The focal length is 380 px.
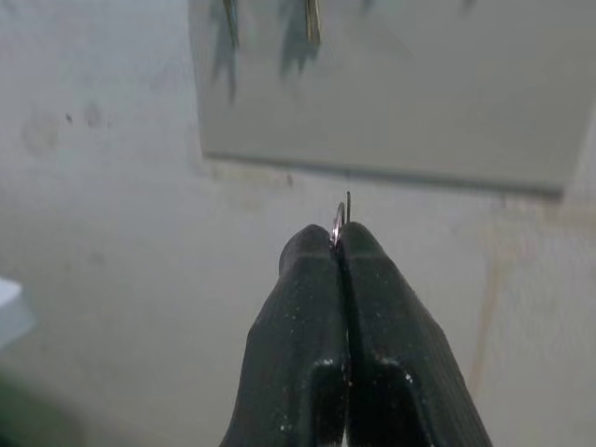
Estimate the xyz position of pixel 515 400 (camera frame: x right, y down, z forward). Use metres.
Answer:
(0.183, 0.150, 0.323)

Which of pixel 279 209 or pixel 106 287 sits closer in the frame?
pixel 279 209

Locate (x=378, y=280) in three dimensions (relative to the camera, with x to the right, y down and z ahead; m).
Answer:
(0.015, 0.010, 0.070)

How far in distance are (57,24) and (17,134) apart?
174 mm

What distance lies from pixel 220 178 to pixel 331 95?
139 mm

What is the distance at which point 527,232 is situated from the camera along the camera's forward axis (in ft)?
0.882

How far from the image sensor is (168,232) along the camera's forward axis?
429 millimetres

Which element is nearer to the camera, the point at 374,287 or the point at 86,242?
the point at 374,287

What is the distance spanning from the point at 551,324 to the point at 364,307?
0.956 ft

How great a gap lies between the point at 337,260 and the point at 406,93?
22.0 centimetres

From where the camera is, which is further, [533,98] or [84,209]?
[84,209]

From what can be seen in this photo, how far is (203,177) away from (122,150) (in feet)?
0.361

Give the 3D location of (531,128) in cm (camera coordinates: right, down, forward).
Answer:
(15.0, -6.1, 24.2)

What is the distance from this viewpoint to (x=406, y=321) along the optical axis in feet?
0.207

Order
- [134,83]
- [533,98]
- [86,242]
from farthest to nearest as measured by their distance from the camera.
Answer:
[86,242], [134,83], [533,98]

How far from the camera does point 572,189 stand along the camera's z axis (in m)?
0.247

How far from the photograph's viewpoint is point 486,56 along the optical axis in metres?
0.237

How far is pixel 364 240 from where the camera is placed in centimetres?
8.5

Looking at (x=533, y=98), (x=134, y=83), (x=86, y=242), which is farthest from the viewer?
(x=86, y=242)

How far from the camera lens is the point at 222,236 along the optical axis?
396mm

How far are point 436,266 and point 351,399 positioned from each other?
26.5 cm

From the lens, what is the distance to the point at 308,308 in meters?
0.064

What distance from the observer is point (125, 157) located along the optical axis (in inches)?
16.31
